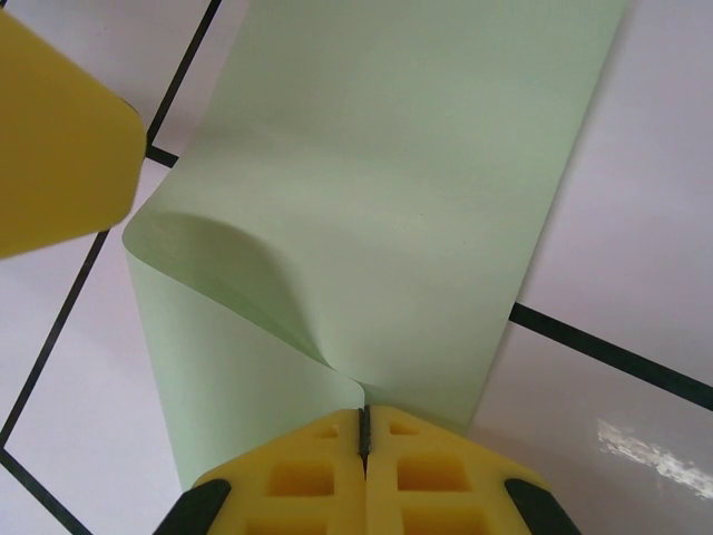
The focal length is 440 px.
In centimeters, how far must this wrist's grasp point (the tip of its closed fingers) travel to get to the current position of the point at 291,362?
2.4

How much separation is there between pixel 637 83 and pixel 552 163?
2.3 centimetres

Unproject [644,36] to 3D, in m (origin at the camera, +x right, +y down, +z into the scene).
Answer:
(0.061, -0.050, 0.092)

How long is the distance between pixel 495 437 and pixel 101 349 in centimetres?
10.7

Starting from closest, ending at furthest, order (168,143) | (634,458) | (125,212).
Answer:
(125,212) < (634,458) < (168,143)

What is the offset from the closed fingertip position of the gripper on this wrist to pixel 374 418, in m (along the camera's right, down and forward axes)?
(0.002, -0.007, -0.009)

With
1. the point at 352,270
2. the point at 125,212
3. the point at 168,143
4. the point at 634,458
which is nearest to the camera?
the point at 125,212

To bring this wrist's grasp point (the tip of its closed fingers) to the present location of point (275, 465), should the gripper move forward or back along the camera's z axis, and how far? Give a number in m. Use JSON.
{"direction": "back", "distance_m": 0.024}

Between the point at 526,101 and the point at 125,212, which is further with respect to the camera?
the point at 526,101

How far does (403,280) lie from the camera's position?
100mm

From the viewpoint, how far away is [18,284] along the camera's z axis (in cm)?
14.0

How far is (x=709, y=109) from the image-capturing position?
0.086m

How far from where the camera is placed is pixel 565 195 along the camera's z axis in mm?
92

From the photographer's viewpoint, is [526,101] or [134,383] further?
[134,383]

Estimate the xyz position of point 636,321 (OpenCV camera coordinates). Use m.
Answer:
(0.054, 0.009, 0.084)

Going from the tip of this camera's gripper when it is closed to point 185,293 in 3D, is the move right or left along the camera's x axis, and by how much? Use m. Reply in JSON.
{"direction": "left", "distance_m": 0.048}

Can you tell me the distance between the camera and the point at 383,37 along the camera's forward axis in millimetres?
112

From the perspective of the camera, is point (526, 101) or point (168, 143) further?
point (168, 143)

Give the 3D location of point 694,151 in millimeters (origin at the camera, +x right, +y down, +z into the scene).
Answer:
(66, -24, 85)

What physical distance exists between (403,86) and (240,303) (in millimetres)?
68

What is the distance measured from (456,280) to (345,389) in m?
0.035

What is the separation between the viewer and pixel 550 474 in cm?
8.4

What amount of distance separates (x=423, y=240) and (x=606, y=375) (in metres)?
0.045

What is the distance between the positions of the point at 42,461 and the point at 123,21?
13.9 cm

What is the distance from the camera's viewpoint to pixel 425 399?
0.094 m

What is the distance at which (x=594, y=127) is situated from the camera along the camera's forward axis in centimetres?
9.2

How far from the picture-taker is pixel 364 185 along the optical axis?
10.7cm
